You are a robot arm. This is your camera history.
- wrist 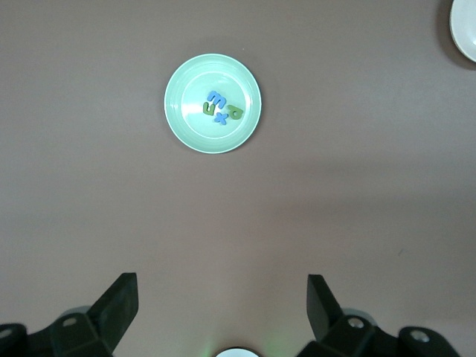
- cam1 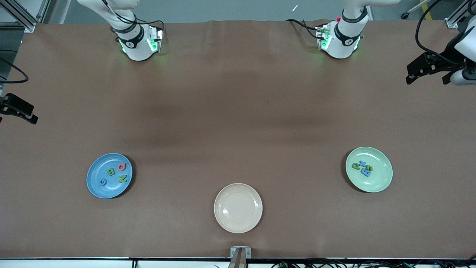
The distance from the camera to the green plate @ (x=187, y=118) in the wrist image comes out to 61.7 cm.
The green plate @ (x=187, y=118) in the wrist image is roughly 20.0 cm across.
